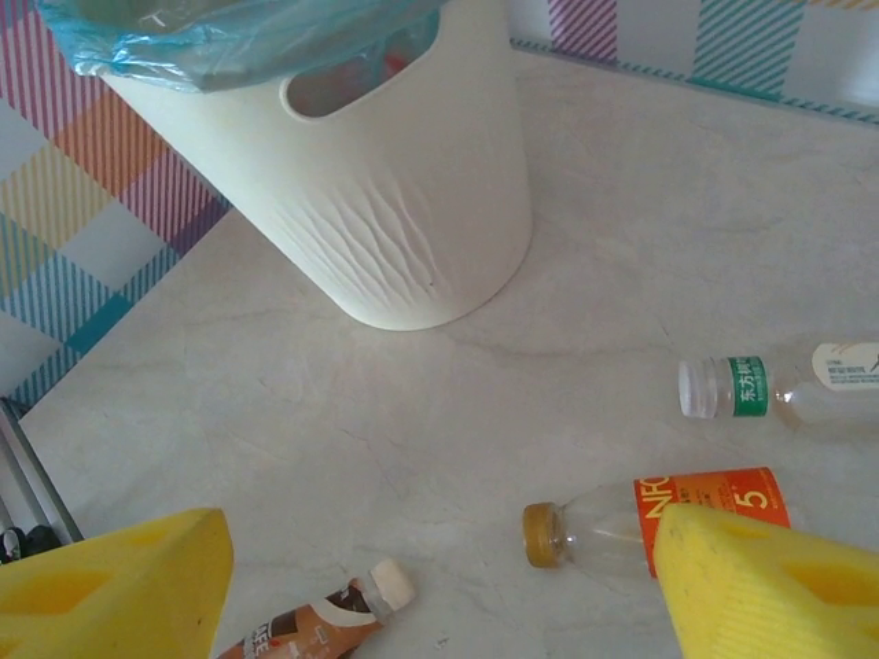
fingertip plane to the gold cap near (544, 536) - 18 cm
depth of the green label near (749, 387) - 34 cm
the brown bottle near (323, 622) fingertip range - 31 cm
required lateral move for the gold cap near (544, 536) - right
tool-frame up/down offset to the gold cap near (544, 536) - down: 20 cm
lateral correction for the green label near (749, 387) - right: 20 cm
